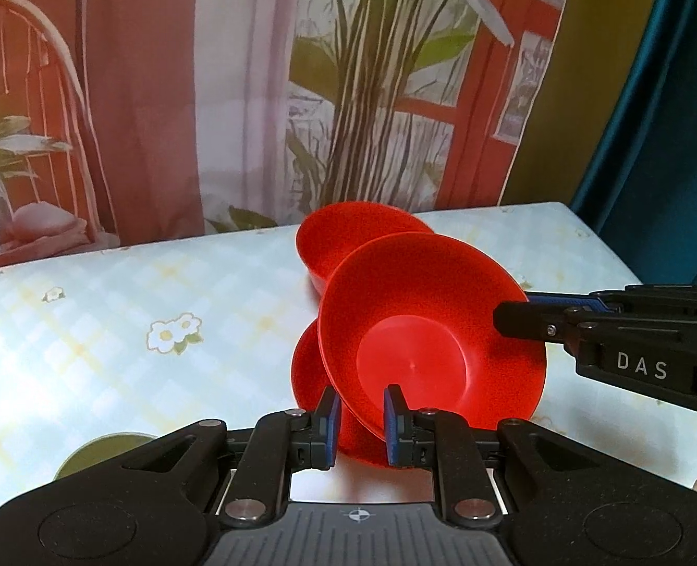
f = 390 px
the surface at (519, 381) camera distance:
18.2 cm
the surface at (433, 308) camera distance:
21.8 cm
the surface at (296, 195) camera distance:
44.9 cm
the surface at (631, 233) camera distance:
46.4 cm
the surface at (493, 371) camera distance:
20.0 cm
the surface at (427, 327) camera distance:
21.9 cm
